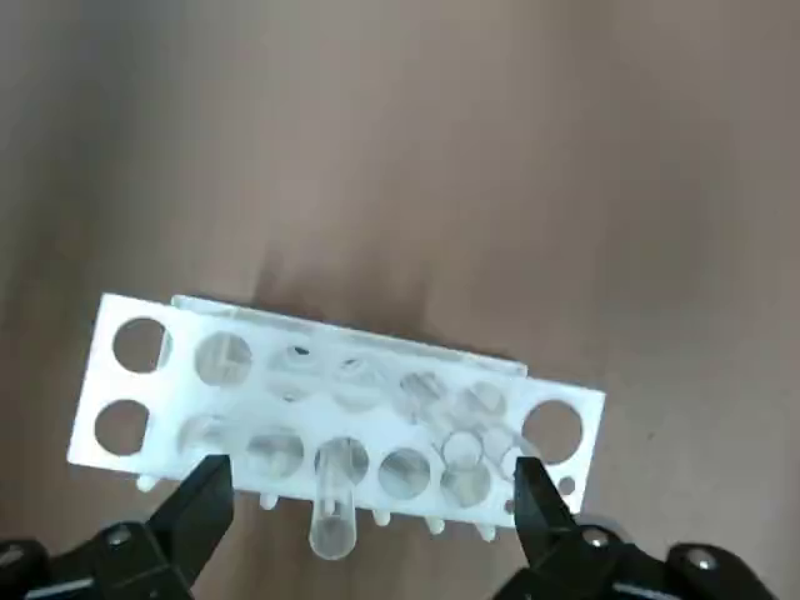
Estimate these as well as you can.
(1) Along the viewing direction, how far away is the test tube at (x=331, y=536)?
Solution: 16.6 centimetres
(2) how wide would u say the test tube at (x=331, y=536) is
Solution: 1.4 centimetres
